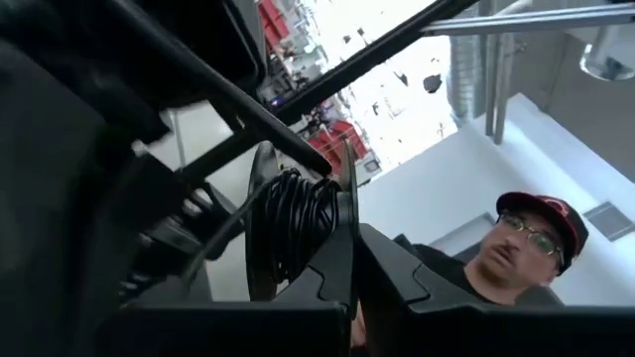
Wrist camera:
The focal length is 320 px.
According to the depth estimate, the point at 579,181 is 2.7 meters from the camera.
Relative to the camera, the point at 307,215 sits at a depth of 0.1 meters.
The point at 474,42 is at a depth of 2.9 meters.
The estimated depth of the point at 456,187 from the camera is 3.2 meters.
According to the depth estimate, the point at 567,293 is 2.4 meters from the camera.
